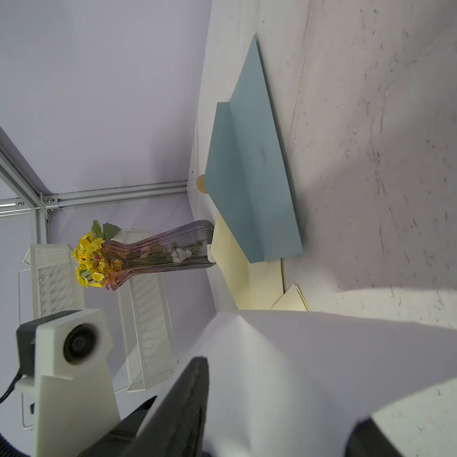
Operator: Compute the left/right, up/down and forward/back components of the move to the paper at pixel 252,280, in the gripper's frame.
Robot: 0.010 m left; 0.166 m down; 0.260 m forward
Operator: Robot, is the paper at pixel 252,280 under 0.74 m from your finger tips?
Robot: yes
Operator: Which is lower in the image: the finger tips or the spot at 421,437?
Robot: the spot at 421,437
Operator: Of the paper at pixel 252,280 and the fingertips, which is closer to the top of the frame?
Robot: the paper at pixel 252,280
